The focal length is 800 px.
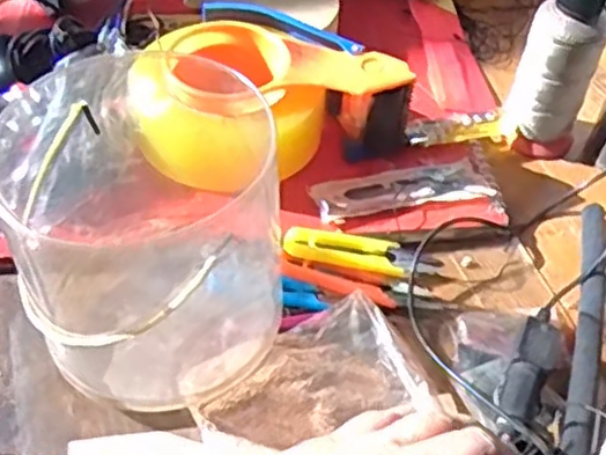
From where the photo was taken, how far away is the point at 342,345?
43.6 centimetres

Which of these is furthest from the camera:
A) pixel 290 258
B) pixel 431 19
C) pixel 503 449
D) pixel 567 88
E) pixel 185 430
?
pixel 431 19

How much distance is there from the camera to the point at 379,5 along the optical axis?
647 millimetres

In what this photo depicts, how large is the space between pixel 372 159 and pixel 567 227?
5.28 inches

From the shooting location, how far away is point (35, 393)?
40.9cm

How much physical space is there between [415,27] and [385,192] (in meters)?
0.19

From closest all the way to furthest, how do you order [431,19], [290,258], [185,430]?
[185,430] → [290,258] → [431,19]

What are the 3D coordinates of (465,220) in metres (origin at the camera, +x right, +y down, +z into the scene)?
(0.103, -0.005, 0.500)

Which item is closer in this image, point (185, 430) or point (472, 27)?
point (185, 430)

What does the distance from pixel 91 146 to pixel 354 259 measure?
0.17m

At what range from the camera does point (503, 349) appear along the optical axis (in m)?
0.45

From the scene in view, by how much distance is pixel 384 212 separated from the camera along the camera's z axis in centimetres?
49.1

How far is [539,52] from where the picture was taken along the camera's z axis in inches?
20.26

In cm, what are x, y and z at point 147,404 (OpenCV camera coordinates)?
(-7.5, 8.5, 39.3)

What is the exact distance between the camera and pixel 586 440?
39.4 cm

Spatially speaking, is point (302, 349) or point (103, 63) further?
point (103, 63)

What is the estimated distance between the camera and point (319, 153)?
518 millimetres

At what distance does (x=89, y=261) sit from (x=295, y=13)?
0.789 ft

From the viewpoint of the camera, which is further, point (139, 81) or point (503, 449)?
point (139, 81)

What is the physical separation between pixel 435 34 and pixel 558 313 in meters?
0.26

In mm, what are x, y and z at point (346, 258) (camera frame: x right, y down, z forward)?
(26, 18, 473)

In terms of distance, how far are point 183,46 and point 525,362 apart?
28.5 cm

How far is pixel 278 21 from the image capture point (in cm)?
54.6
